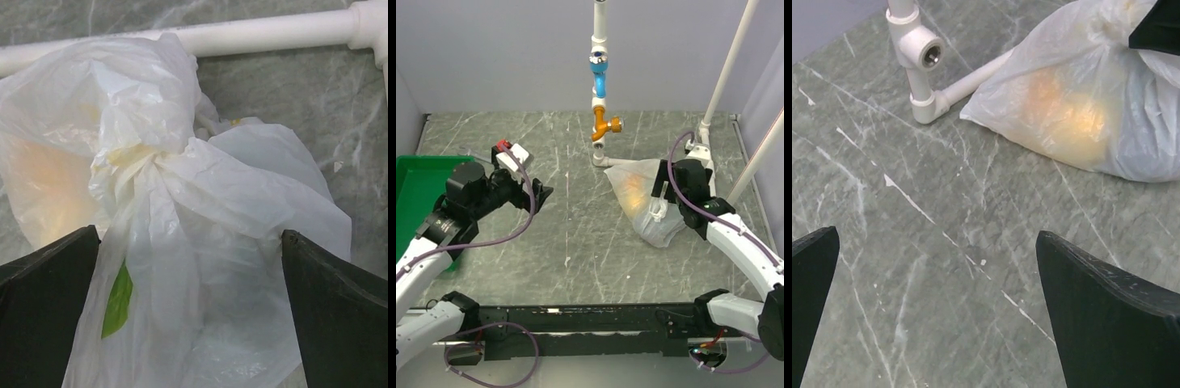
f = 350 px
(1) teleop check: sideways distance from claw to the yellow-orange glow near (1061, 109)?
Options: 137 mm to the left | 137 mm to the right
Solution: 137 mm to the right
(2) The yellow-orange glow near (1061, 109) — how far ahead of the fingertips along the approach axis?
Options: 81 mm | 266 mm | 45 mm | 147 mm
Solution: 266 mm
